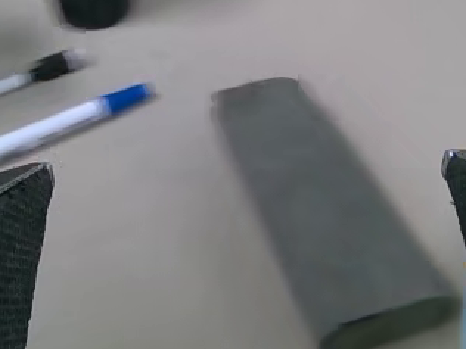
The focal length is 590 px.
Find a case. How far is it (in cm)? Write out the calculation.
Pixel: (322, 211)
Edge pixels: (268, 236), (377, 186)
Size in the image = √((377 − 268)² + (236 − 186)²) = 120 px
True size ≈ 5.6 cm
Depth = focal length × true size / size in the image = 590 × 5.6 / 120 = 27.5 cm
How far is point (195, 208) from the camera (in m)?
0.30
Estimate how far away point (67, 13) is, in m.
0.44
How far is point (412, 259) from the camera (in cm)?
24.0
